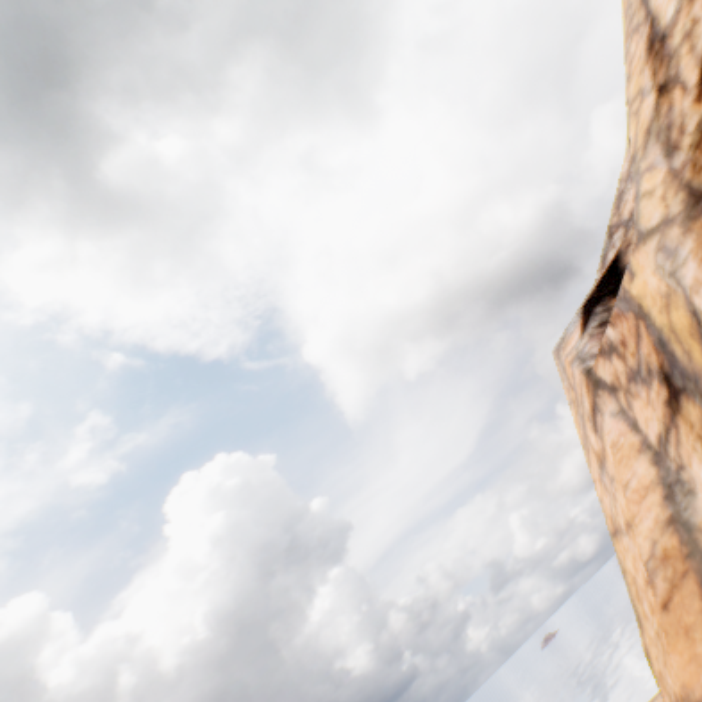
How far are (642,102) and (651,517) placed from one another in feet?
10.7

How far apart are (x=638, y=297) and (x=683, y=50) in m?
1.75

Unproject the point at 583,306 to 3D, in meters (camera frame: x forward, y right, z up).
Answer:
(7.65, 3.40, 0.66)

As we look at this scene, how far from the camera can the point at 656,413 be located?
414 centimetres

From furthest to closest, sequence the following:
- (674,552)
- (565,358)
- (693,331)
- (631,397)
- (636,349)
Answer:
(565,358), (631,397), (636,349), (674,552), (693,331)

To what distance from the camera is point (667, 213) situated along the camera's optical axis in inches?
140

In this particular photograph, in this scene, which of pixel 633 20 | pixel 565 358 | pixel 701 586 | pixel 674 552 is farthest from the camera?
pixel 565 358

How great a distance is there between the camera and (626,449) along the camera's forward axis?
15.3 ft

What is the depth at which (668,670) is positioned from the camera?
4378 millimetres

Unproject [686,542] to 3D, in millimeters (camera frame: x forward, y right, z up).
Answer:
(3778, 2380, -1301)

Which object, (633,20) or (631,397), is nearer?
(631,397)

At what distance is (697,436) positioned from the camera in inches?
142

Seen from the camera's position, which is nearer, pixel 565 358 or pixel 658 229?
pixel 658 229

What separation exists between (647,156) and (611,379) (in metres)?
1.98

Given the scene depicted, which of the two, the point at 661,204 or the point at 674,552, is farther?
the point at 674,552

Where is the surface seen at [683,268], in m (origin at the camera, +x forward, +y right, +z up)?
(3.33, 2.15, 0.53)

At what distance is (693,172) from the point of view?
131 inches

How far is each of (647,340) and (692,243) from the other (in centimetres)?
97

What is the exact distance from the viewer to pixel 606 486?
221 inches

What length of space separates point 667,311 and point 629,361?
872 millimetres

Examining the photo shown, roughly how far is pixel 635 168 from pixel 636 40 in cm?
150

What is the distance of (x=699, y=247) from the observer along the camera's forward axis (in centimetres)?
319

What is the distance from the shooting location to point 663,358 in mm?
3840
